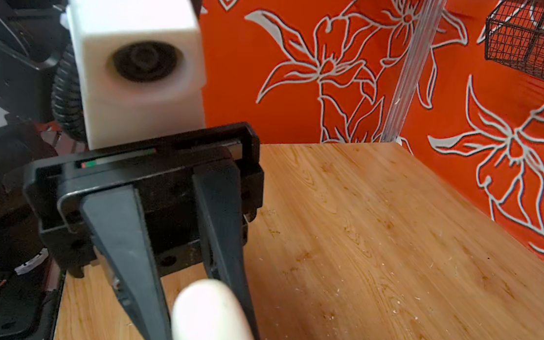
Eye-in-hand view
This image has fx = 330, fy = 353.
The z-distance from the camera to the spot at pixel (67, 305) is 14.1 in.
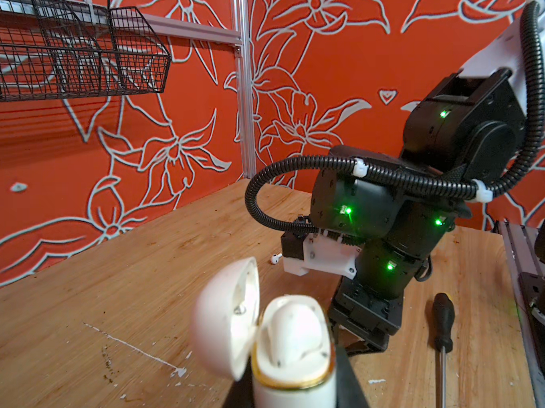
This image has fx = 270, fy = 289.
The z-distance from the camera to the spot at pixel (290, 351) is 2.6 in.
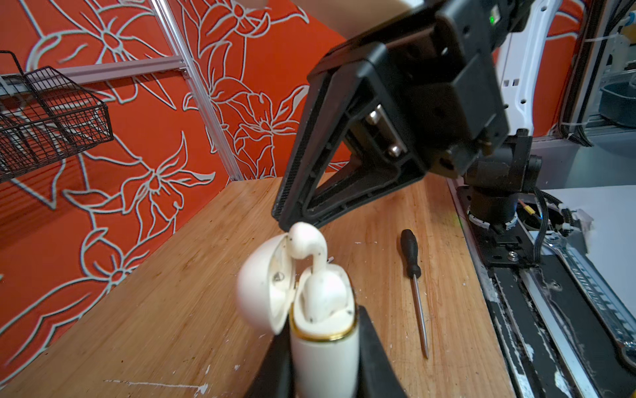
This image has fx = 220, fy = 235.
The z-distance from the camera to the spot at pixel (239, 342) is 12.6 in.
